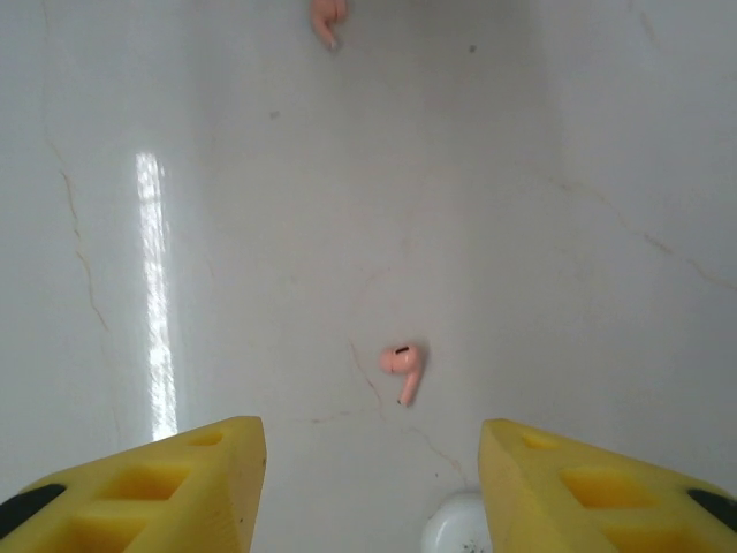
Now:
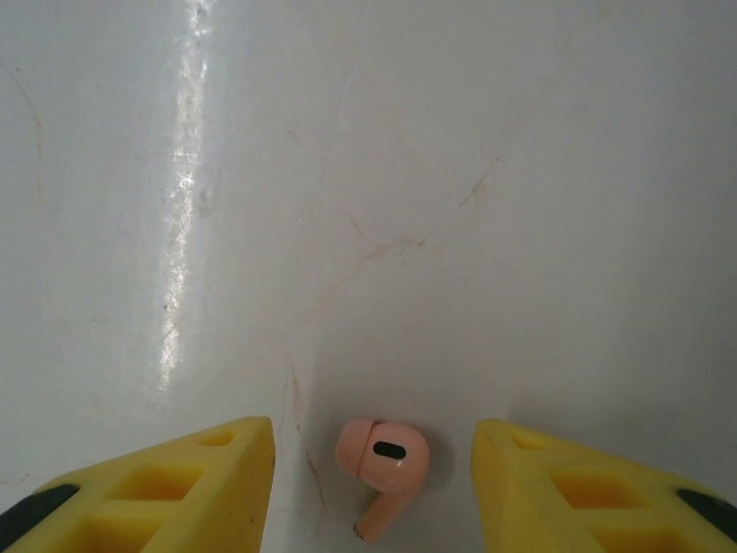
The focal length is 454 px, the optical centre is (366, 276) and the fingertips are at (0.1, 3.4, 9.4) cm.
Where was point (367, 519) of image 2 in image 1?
[405, 394]
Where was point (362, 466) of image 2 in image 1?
[392, 366]
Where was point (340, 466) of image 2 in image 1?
[383, 373]
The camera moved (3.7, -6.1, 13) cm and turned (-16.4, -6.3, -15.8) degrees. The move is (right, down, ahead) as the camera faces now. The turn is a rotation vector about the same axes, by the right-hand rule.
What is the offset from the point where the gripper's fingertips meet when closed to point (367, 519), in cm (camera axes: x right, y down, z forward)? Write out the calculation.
Match in image 1: (405, 394)
Lens distortion: small
Without the rotation = (405, 394) rotated by (16.4, 6.3, 15.8) degrees = (438, 276)
Shift in y = 276 - 519 = -243 px
Pixels from centre = 276 - 276 = 0 px
Depth = (focal length * move down - pixels from centre * move ahead) / shift = (454 * (-6.1) - 0 * 13) / (-243) = (-2769.4 - 0) / (-243) = -2769.4 / (-243) = 11.4 cm
Right of the camera = (x - centre x) * depth / focal length = (367 - 366) * 11.4 / 454 = 0.0 cm
Down from the camera = (y - centre y) * depth / focal length = (519 - 276) * 11.4 / 454 = 6.1 cm
From the fingertips = (right, down, depth) - fingertips = (0.0, 6.1, 11.4) - (0.1, 3.4, 9.4) = (-0.1, 2.7, 2.0) cm
Between the fingers? no
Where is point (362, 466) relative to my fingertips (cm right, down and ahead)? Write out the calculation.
Match in image 1: (392, 366)
Lens distortion: small
Without the rotation = (392, 366) rotated by (16.4, 6.3, 15.8) degrees = (434, 247)
Shift in y = 247 - 466 = -219 px
Pixels from centre = 247 - 276 = -29 px
Depth = (focal length * move down - pixels from centre * move ahead) / shift = (454 * (-6.1) - (-29) * 13) / (-219) = (-2769.4 - (-377)) / (-219) = -2392.4 / (-219) = 10.9 cm
Right of the camera = (x - centre x) * depth / focal length = (362 - 366) * 10.9 / 454 = -0.1 cm
Down from the camera = (y - centre y) * depth / focal length = (466 - 276) * 10.9 / 454 = 4.6 cm
From the fingertips = (right, down, depth) - fingertips = (-0.1, 4.6, 10.9) - (0.1, 3.4, 9.4) = (-0.2, 1.2, 1.5) cm
Between the fingers? maybe
